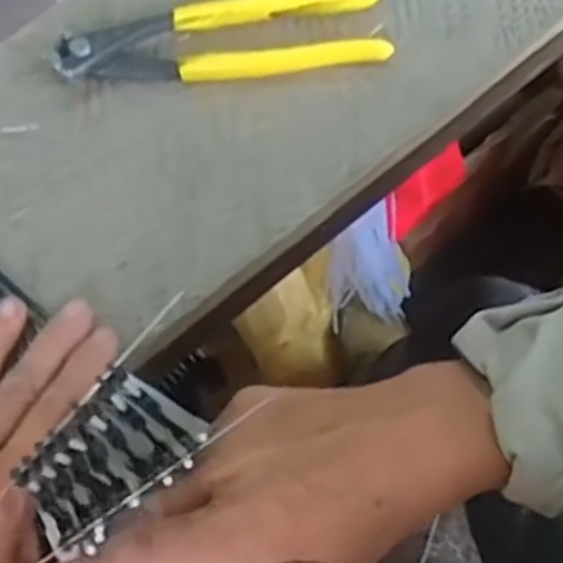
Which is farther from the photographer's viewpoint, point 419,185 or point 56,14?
point 419,185

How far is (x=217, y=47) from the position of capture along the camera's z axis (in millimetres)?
429

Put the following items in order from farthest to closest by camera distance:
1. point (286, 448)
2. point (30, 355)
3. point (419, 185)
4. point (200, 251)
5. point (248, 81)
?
1. point (419, 185)
2. point (248, 81)
3. point (200, 251)
4. point (30, 355)
5. point (286, 448)

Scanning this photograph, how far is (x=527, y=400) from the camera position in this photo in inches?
11.06

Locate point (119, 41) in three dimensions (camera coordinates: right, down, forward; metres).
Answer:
(-0.082, -0.121, 0.422)

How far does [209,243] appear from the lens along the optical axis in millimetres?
371

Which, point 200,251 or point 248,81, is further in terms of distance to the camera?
point 248,81

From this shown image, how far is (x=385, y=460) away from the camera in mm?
276

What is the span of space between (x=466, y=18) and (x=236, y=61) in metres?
0.124

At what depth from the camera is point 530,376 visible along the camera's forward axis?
0.934 feet

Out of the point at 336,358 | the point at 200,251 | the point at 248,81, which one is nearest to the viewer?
the point at 200,251

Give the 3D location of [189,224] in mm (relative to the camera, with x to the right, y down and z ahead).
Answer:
(-42, -26, 377)

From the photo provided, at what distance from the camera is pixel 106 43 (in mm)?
420

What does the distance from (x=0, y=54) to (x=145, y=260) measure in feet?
0.490

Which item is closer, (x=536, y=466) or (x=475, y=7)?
(x=536, y=466)

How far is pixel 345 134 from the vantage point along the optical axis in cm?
40.0

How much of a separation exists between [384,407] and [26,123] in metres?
0.236

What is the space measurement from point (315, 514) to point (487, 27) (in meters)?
0.287

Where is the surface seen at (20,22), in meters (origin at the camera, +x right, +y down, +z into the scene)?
(-0.137, -0.136, 0.442)

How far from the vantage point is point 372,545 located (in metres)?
0.273

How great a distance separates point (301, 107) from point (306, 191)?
0.165 feet

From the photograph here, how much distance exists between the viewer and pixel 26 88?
42.1cm

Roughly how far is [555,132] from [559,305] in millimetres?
985
